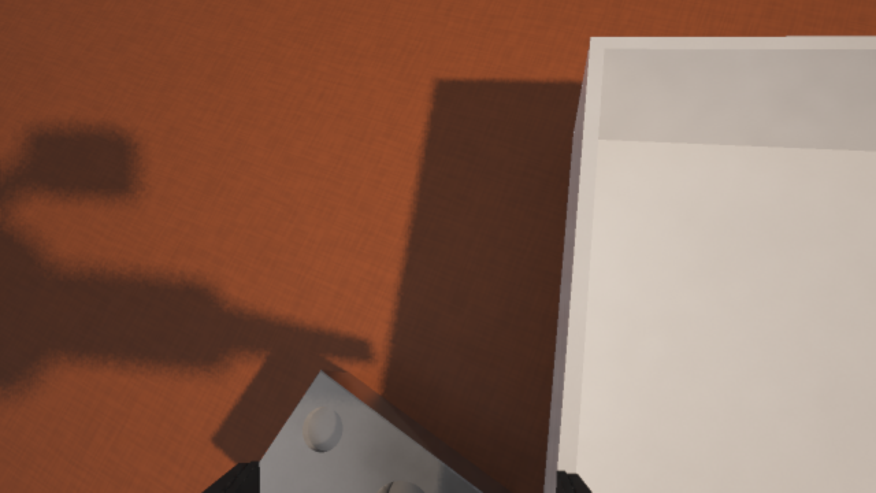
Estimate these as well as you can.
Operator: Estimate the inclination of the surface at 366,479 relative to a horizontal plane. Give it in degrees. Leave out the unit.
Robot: 0
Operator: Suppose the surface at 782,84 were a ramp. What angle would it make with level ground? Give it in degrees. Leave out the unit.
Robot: 90
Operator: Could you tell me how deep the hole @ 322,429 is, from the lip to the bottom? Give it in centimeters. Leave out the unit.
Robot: 0.4
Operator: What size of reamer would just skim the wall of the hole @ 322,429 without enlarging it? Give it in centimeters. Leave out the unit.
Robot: 1.4
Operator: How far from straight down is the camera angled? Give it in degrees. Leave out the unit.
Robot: 20
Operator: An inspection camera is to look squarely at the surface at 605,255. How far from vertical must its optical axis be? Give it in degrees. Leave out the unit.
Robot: 0
